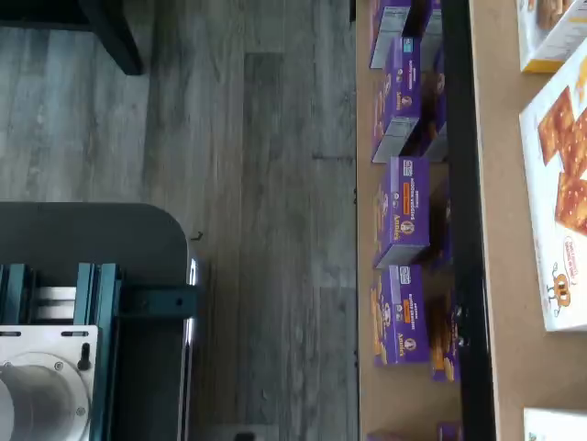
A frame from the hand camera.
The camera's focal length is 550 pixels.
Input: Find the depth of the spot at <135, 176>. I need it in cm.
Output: Roughly 96.8 cm from the viewpoint.
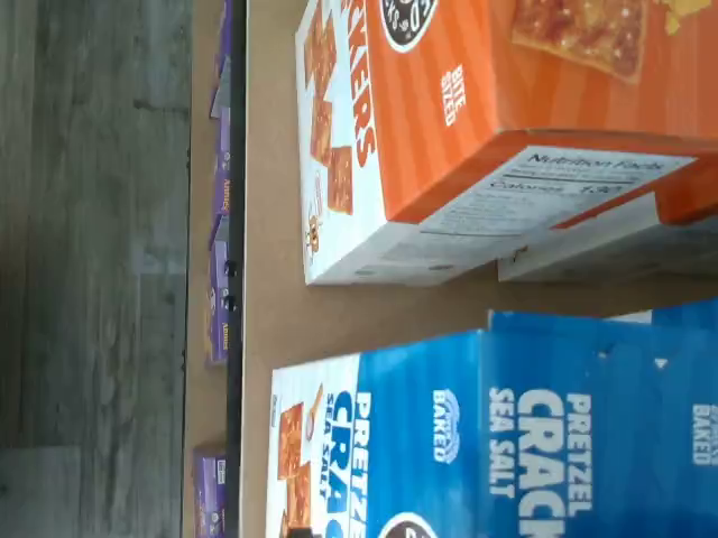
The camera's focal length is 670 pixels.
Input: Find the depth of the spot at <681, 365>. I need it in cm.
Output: Roughly 15.2 cm from the viewpoint.
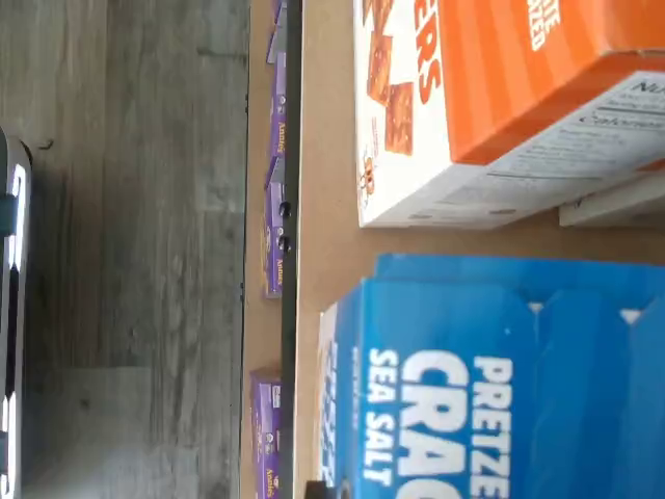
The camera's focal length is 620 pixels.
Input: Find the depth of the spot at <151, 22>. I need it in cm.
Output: Roughly 103.8 cm from the viewpoint.
